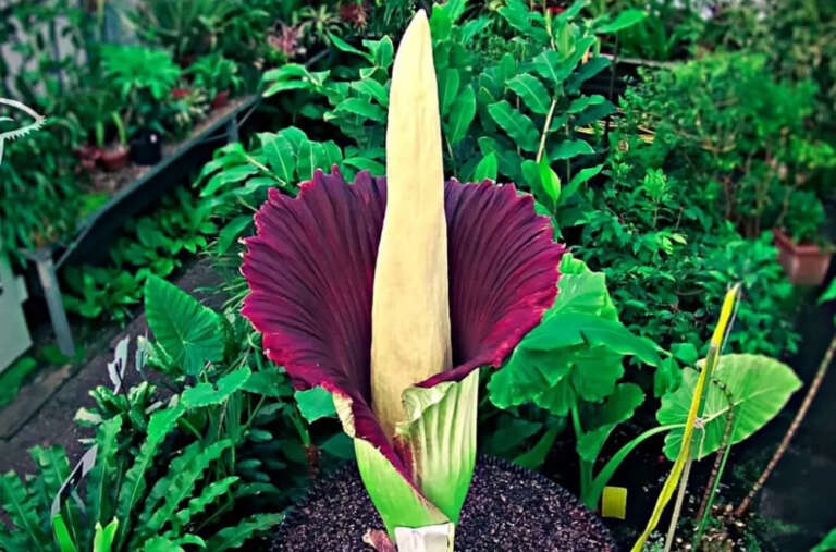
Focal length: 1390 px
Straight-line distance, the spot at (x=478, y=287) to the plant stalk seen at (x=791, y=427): 4 feet.
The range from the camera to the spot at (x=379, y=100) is 20 feet.
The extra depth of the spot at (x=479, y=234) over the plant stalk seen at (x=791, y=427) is 3 feet.
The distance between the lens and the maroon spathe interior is 15 feet.
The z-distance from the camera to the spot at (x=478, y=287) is 15 feet.
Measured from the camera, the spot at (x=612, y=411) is 19 feet away.
